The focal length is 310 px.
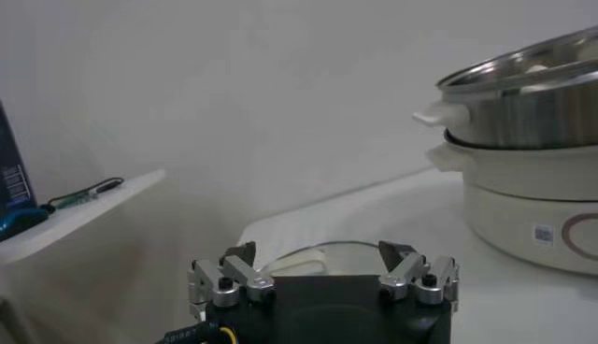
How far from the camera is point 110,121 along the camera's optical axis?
2.469 feet

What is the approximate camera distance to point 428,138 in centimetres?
70.9

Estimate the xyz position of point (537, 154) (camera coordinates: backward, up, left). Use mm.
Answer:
(-286, 21, -223)

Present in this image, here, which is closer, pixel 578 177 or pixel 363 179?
pixel 578 177

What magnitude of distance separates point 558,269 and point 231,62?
66.7 centimetres

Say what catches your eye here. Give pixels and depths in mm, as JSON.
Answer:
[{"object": "steamer", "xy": [524, 103], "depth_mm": 280}]

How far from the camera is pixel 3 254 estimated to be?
361mm

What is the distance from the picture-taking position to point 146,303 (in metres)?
0.910

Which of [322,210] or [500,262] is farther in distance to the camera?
[322,210]

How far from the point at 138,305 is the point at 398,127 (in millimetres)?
888

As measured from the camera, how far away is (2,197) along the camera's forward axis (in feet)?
2.099

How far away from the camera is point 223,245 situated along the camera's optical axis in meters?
0.831

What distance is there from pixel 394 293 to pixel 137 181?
624 mm

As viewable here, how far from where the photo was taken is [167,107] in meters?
0.731

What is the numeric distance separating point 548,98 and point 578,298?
0.624 feet

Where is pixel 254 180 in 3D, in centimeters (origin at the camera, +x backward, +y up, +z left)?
(-77.0, -0.9, 11.1)

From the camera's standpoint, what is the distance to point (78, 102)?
29.32 inches

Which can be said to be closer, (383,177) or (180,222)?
(383,177)
